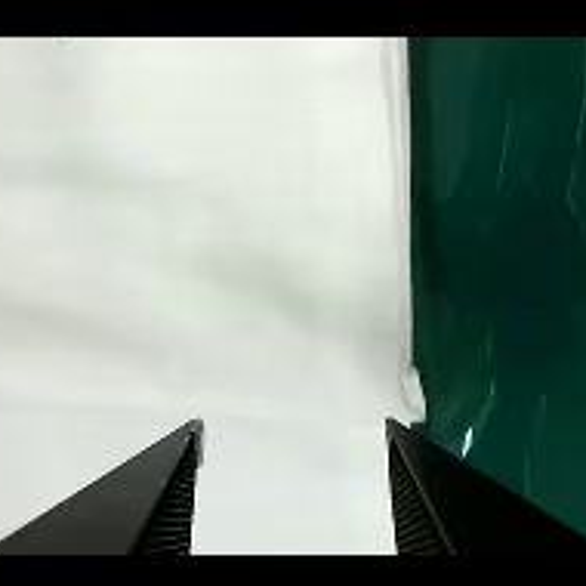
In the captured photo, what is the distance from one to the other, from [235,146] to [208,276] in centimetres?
4.1

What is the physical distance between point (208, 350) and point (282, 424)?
0.035m

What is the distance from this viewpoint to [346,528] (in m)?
0.239

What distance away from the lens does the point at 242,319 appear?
0.221 m

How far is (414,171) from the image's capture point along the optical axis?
195 mm

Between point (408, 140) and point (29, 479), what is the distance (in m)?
0.189

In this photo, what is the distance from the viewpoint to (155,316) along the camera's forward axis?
22.8cm

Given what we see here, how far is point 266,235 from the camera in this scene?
0.210 meters

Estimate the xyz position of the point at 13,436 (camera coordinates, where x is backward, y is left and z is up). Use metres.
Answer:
(-0.261, 0.106, -0.054)

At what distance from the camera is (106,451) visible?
253 mm

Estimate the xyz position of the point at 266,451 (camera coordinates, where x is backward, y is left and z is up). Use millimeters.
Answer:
(-236, 9, -54)

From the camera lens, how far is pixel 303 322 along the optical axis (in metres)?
0.217

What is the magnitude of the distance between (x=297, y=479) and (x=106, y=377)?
0.075 metres

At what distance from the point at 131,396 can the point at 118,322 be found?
0.028 meters

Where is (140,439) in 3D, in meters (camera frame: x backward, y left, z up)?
(-0.247, 0.054, -0.052)

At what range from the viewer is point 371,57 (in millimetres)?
188

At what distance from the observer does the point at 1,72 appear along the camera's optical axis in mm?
214

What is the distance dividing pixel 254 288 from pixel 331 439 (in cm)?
5.6
